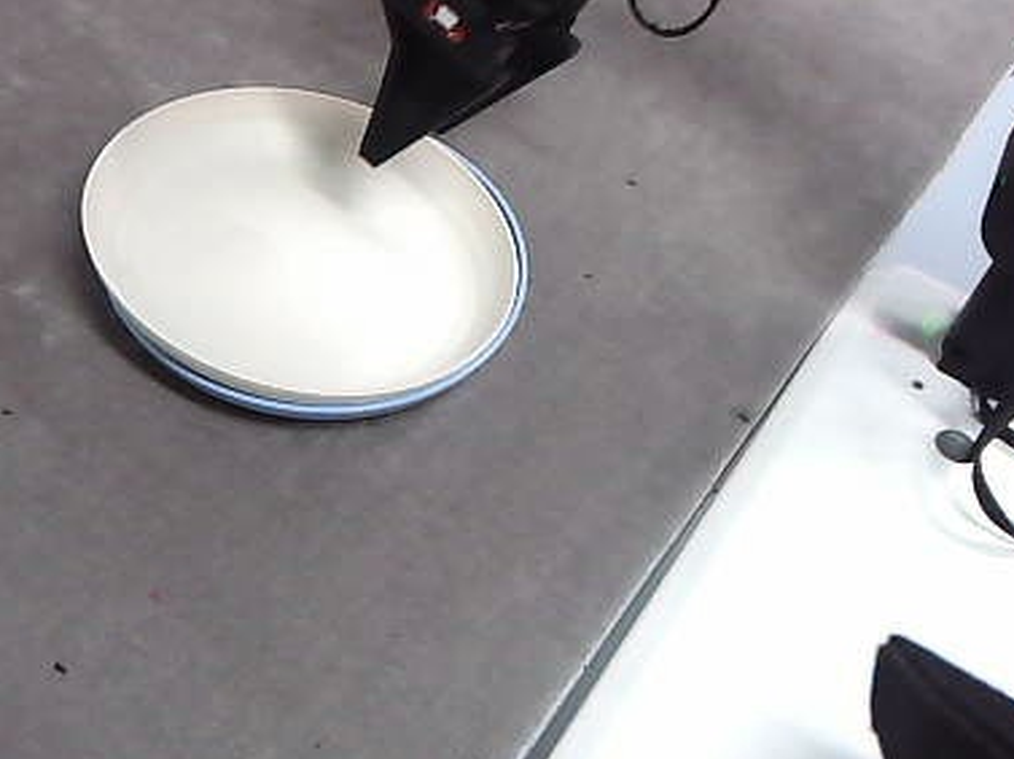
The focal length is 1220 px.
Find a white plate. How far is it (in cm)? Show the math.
Position in the image: (307, 275)
Opposite edges: (92, 253), (523, 253)
Size in the image = 523 − 92 = 431 px
Real size ≈ 20.0 cm
Depth = focal length × real size ÷ size in the image = 1220 × 20.0 ÷ 431 = 56.6 cm
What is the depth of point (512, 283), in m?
0.575
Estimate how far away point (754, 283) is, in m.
0.631
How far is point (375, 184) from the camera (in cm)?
62.7
